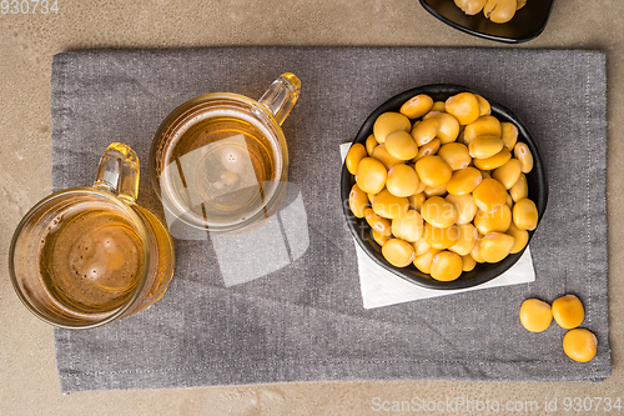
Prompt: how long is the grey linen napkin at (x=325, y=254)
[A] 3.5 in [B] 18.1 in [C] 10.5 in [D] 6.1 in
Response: [B]

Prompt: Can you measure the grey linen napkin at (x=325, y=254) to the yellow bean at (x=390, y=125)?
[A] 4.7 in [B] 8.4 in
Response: [A]

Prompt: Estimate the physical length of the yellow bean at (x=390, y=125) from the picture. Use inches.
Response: 1.0 in.

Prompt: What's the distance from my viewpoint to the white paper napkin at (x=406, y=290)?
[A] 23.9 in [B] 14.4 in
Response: [B]

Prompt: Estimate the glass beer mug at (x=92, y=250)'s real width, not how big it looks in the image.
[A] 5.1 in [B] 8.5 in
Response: [A]

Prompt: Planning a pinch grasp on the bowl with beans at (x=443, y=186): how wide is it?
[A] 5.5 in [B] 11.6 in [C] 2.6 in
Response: [A]

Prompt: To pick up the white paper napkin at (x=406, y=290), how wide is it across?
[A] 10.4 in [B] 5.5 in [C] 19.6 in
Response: [B]

